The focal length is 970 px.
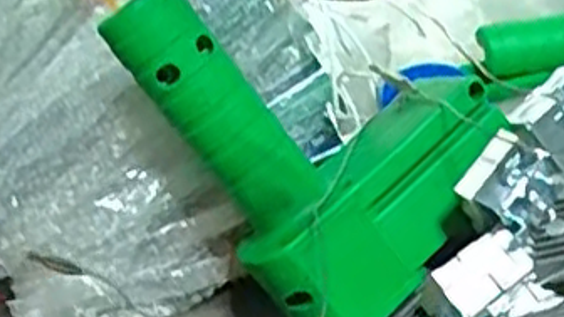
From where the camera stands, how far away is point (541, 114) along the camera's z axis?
0.391m

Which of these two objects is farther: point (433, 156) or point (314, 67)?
point (314, 67)

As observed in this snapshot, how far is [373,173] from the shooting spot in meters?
0.378

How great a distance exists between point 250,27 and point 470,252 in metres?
0.128

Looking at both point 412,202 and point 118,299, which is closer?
point 412,202

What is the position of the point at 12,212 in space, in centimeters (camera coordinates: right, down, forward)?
(-10.8, 2.2, 40.2)

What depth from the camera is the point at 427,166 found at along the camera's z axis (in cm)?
38.6

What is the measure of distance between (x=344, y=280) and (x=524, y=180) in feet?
0.257

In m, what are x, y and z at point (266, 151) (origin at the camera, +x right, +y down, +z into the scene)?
(-0.006, -0.002, 0.370)

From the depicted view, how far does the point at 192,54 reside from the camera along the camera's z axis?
0.362 meters

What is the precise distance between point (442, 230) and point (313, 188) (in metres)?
0.057

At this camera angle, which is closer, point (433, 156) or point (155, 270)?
point (433, 156)

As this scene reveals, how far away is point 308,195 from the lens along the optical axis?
370mm

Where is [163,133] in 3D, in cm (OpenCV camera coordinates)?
(-4.8, -1.0, 40.4)

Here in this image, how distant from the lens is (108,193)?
40.8 cm

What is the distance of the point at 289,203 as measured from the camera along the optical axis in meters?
0.370

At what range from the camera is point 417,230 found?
0.383 metres

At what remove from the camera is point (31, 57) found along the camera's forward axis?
0.461 meters

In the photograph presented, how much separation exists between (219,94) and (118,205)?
7.9cm

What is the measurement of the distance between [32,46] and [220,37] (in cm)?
11.0

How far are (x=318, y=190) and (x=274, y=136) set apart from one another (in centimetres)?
2.6
